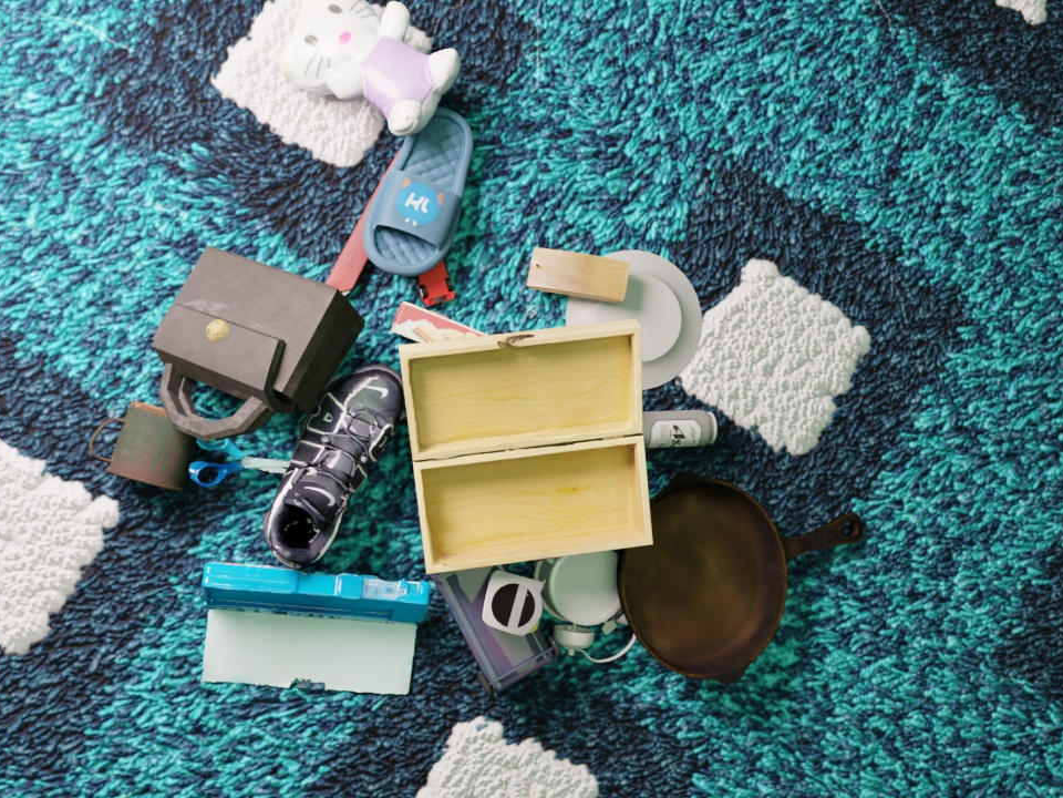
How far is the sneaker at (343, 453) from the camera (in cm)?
109.6
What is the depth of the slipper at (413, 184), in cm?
116.7
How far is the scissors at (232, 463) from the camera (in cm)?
114.7
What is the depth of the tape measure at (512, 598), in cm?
111.2
